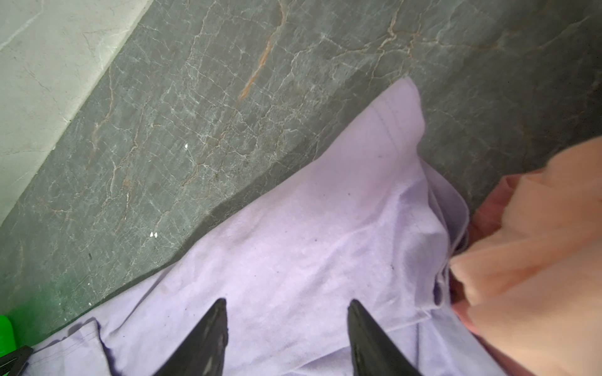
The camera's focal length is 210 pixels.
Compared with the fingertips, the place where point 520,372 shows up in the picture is lower.
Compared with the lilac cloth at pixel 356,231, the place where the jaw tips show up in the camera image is lower.
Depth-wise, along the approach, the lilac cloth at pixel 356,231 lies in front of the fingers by 0.062 meters.
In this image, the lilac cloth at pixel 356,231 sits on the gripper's right.
